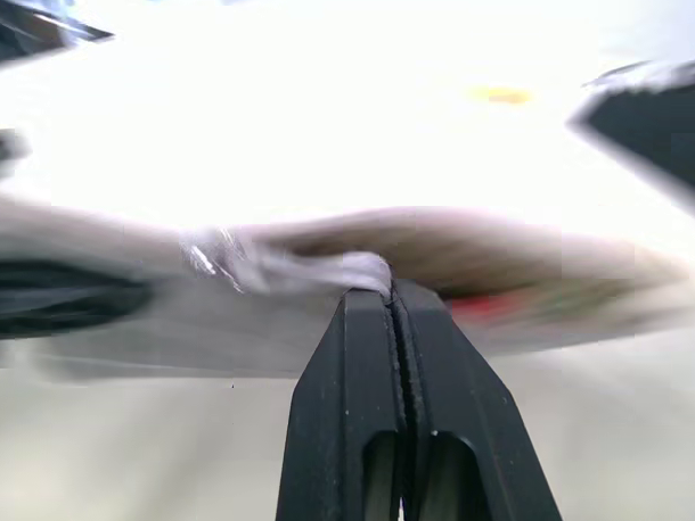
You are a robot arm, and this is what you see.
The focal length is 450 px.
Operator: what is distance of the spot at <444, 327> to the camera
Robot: The camera is 7.4cm from the spot at <444, 327>.
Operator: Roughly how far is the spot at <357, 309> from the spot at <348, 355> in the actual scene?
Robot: That's roughly 1.2cm.
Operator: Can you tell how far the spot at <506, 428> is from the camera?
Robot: Depth: 6.0cm.
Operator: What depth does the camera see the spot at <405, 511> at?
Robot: It's 6.8cm away.
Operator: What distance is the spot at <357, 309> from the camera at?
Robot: The camera is 7.8cm from the spot at <357, 309>.
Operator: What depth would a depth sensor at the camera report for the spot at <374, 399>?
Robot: It's about 6.1cm away.
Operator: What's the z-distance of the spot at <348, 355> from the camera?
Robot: Approximately 6.7cm.
